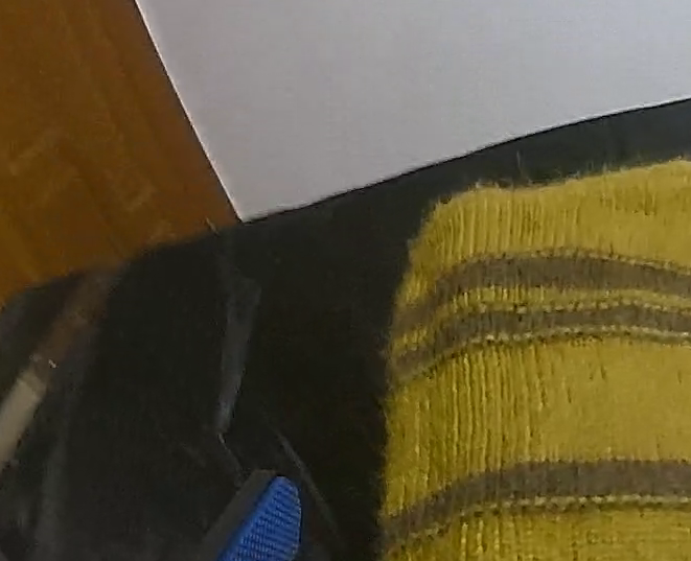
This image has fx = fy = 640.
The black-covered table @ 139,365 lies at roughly 342 millimetres from the camera.
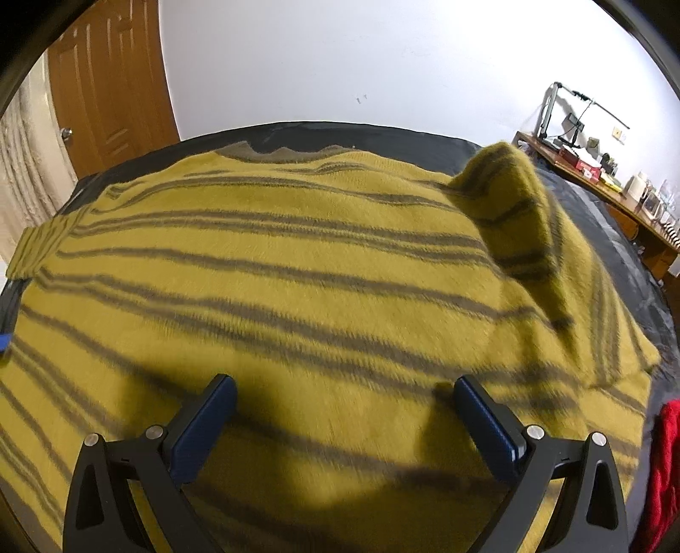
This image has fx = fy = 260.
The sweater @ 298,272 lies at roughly 171 millimetres from the camera.
